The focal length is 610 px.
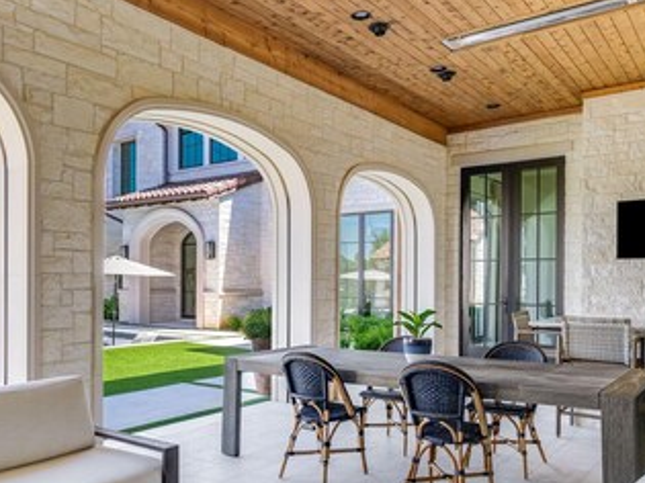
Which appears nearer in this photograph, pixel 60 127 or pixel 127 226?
pixel 60 127

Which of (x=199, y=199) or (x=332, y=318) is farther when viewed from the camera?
(x=199, y=199)

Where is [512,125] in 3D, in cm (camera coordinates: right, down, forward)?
(244, -149, 859)

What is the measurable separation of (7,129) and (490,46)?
4371 millimetres

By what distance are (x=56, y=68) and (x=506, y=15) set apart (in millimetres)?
3624

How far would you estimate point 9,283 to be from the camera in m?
3.66

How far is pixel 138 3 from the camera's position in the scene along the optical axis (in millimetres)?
4383

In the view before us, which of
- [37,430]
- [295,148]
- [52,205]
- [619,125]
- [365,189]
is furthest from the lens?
[365,189]

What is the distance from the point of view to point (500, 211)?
873cm

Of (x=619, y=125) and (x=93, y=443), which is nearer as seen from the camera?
(x=93, y=443)

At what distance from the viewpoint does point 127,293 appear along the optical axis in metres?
15.6

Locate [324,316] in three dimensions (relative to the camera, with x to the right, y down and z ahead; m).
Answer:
(0.00, 0.79, 6.39)

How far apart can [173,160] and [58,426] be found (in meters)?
14.4

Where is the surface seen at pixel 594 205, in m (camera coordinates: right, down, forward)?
(2.91, -0.36, 7.16)

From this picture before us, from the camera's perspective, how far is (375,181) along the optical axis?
8245mm

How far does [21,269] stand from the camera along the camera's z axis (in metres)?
3.59

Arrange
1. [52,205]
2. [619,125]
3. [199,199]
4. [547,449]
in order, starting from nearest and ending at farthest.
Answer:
1. [52,205]
2. [547,449]
3. [619,125]
4. [199,199]

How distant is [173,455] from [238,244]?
438 inches

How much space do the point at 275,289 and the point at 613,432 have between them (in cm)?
374

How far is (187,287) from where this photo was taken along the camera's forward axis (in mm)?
16175

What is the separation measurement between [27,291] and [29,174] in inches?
28.1

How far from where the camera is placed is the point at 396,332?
31.6 ft

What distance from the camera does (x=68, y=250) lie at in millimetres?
3815
